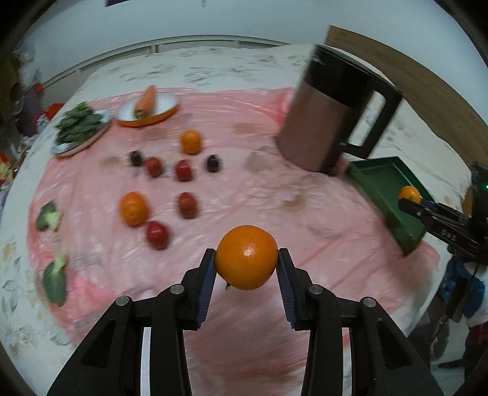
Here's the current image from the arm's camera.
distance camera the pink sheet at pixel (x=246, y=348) 6.0 in.
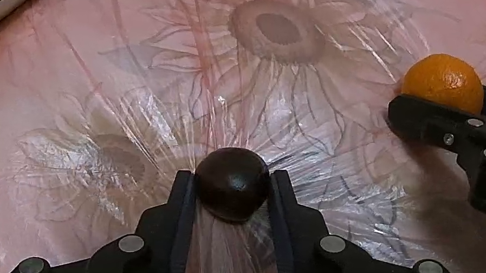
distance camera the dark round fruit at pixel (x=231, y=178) 4.2 in.
